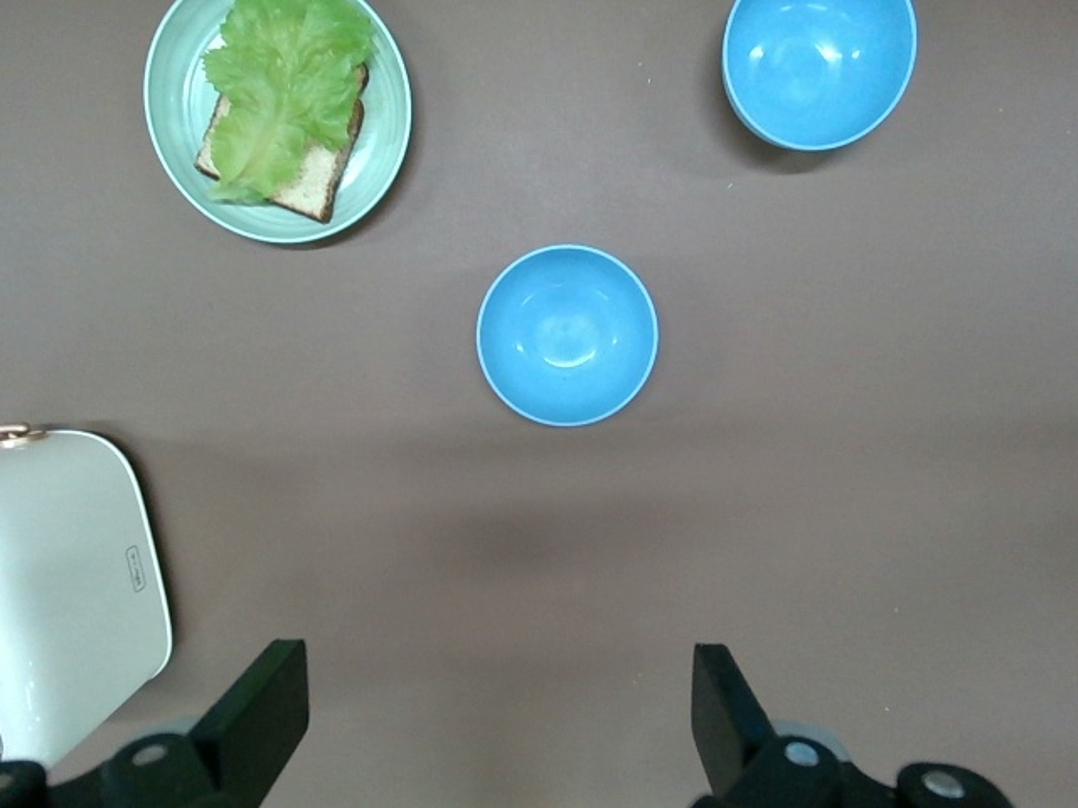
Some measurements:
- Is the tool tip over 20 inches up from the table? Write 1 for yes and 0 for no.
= 0
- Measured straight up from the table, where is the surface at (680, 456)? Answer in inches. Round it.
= 0
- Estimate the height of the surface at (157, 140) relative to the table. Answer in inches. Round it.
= 1
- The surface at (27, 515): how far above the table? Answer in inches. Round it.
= 5
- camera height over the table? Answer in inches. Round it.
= 21
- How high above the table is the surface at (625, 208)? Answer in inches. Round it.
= 0
